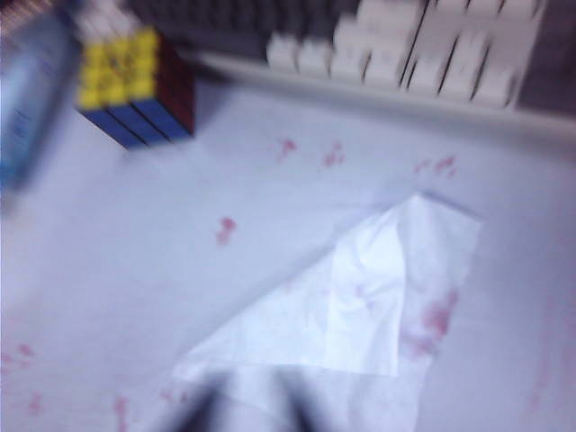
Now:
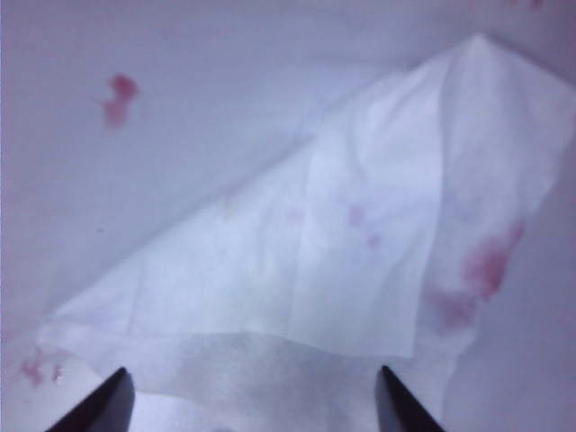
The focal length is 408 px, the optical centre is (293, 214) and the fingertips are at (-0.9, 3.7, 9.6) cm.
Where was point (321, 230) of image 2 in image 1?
[340, 300]
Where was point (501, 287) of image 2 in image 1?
[448, 332]
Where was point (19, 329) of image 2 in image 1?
[160, 369]
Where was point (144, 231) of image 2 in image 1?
[237, 304]
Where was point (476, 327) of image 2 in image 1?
[435, 356]
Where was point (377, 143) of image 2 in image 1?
[368, 250]
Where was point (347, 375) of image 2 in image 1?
[360, 388]
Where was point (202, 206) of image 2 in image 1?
[271, 288]
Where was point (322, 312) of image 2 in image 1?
[343, 350]
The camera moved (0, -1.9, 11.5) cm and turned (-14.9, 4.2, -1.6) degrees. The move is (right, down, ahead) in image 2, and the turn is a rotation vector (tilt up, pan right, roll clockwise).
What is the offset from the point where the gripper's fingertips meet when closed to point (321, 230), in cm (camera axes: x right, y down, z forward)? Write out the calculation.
Same point in image 1: (340, 300)
Lens distortion: small
Corrected for the turn = (340, 300) rotated by (14.9, -4.2, 1.6) degrees = (308, 193)
Parallax in y = 193 - 230 = -37 px
Pixels from centre = 193 - 214 = -21 px
Depth = (focal length * move down - pixels from centre * move ahead) / parallax = (408 * (-1.9) - (-21) * 11.5) / (-37) = (-775.2 - (-241.5)) / (-37) = -533.7 / (-37) = 14.4 cm
Right of the camera = (x - centre x) * depth / focal length = (321 - 293) * 14.4 / 408 = 1.0 cm
Down from the camera = (y - centre y) * depth / focal length = (230 - 214) * 14.4 / 408 = 0.6 cm
From the fingertips = (right, down, depth) - fingertips = (1.0, 0.6, 14.4) - (-0.9, 3.7, 9.6) = (1.9, -3.1, 4.8) cm
Between the fingers? no
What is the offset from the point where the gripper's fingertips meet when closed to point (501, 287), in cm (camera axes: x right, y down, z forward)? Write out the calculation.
Same point in image 1: (448, 332)
Lens distortion: small
Corrected for the turn = (448, 332) rotated by (14.9, -4.2, 1.6) degrees = (407, 225)
Parallax in x = 407 - 501 = -94 px
Pixels from centre = 407 - 293 = 114 px
Depth = (focal length * move right - pixels from centre * move ahead) / parallax = (408 * 0 - 114 * 11.5) / (-94) = (0 - 1311) / (-94) = -1311 / (-94) = 13.9 cm
Right of the camera = (x - centre x) * depth / focal length = (501 - 293) * 13.9 / 408 = 7.1 cm
Down from the camera = (y - centre y) * depth / focal length = (287 - 214) * 13.9 / 408 = 2.5 cm
From the fingertips = (right, down, depth) - fingertips = (7.1, 2.5, 13.9) - (-0.9, 3.7, 9.6) = (8.0, -1.2, 4.3) cm
Between the fingers? no
